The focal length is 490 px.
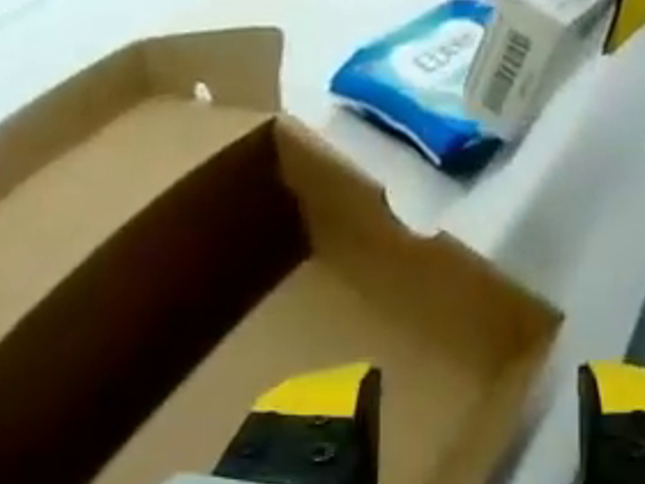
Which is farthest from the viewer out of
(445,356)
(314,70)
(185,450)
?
(314,70)

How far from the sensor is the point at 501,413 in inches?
6.84

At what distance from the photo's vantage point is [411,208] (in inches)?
11.97

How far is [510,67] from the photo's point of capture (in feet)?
0.524

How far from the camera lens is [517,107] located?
168 millimetres

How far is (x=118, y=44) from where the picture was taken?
359mm

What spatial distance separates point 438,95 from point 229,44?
147 millimetres

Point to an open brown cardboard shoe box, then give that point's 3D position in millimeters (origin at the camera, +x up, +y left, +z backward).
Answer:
(164, 296), at (-27, 75, -220)

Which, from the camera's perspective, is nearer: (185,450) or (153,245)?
(153,245)

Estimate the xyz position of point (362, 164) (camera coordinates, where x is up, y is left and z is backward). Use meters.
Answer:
(0.051, -0.027, -0.320)

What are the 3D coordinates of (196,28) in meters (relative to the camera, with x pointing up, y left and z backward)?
(0.170, 0.117, -0.378)

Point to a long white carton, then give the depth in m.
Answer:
(537, 35), 0.143 m

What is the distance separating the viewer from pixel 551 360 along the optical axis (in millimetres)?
256

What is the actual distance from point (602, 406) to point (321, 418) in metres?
0.056

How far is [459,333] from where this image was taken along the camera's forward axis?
0.738 ft

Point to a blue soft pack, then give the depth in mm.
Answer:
(418, 77), 313 mm

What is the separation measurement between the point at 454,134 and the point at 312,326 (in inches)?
5.56

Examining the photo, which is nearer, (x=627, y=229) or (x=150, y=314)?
(x=150, y=314)

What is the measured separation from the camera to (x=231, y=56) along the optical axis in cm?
23.5
